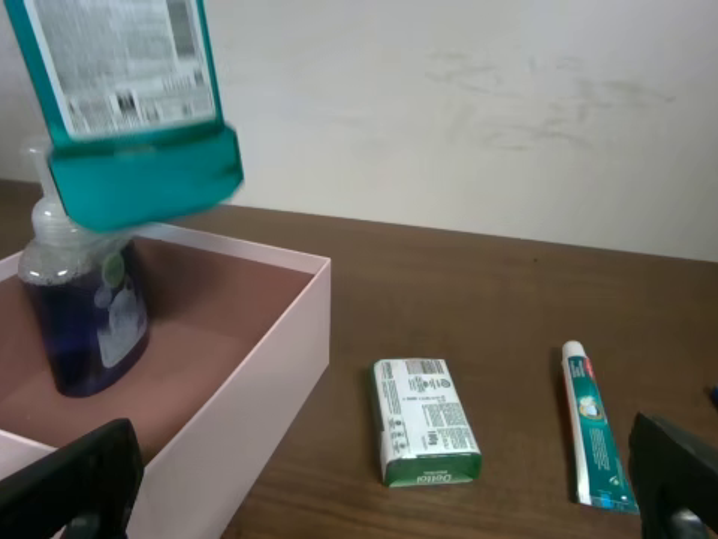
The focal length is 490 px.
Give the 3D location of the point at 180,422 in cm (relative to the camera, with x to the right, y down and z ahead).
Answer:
(-11.8, 10.1, 32.3)

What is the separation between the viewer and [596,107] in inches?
20.85

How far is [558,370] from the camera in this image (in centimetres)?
38.7

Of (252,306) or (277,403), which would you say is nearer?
(277,403)

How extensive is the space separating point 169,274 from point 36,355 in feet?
0.35

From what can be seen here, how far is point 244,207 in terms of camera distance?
0.66m

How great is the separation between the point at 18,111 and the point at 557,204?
2.345 feet

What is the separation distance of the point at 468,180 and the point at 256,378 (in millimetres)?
422

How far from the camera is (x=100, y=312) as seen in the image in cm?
32.1

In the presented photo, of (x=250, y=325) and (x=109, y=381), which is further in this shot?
(x=250, y=325)

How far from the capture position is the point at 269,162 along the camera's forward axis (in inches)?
24.71

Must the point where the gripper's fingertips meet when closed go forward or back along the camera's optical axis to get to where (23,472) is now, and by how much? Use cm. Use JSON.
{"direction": "back", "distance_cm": 2.1}

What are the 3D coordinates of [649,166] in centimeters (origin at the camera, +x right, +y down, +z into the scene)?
(33.8, -11.9, 54.9)

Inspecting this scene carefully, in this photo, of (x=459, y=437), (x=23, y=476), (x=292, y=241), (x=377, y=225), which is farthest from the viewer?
(x=377, y=225)

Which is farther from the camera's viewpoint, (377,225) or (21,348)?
(377,225)

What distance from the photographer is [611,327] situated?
1.462 ft

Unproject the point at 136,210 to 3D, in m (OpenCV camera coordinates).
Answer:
(-0.087, -0.023, 0.193)

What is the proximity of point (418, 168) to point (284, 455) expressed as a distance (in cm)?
39.8

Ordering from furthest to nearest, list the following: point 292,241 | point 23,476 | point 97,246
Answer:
point 292,241
point 97,246
point 23,476

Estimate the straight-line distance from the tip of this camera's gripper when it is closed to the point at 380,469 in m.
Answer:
0.22

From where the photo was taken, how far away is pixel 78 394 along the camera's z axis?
1.100ft

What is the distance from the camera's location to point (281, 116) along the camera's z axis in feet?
1.96

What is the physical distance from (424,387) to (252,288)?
5.73 inches

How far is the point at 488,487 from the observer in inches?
11.36

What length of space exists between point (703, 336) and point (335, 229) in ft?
1.33

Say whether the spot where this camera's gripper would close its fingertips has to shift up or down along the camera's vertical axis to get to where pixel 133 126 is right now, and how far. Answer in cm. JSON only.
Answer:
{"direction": "up", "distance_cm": 9.0}

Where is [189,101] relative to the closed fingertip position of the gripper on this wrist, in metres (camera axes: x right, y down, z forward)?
(-0.073, -0.104, 0.107)
